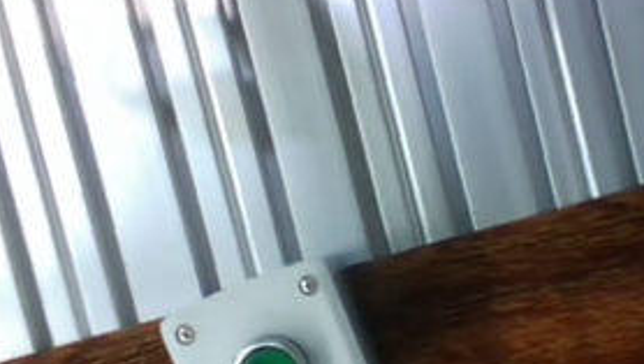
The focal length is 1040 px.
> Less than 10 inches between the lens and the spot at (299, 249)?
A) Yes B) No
B) No
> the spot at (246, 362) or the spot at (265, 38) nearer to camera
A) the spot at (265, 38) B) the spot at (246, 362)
B) the spot at (246, 362)
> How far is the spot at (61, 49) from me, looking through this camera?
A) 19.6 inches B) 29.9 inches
A) 19.6 inches
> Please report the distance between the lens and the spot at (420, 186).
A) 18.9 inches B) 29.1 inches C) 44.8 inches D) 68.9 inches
A) 18.9 inches
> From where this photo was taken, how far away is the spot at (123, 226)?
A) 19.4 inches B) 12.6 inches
A) 19.4 inches
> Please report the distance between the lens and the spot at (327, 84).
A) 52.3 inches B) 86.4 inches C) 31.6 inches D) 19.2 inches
D) 19.2 inches
